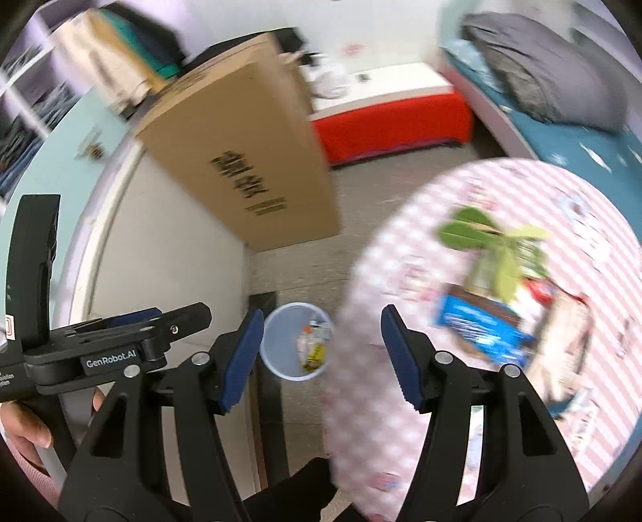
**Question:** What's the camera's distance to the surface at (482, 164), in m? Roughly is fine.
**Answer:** Depth: 0.28 metres.

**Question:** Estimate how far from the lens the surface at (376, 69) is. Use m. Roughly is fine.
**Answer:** Maybe 1.02 metres.

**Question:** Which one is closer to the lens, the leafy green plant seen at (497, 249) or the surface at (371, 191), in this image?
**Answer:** The leafy green plant seen at (497, 249) is the nearer one.

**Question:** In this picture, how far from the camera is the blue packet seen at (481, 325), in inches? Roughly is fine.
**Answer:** Depth: 7 inches.

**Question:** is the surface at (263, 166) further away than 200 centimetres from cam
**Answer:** no

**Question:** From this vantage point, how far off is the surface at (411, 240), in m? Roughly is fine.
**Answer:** Its depth is about 0.27 metres.

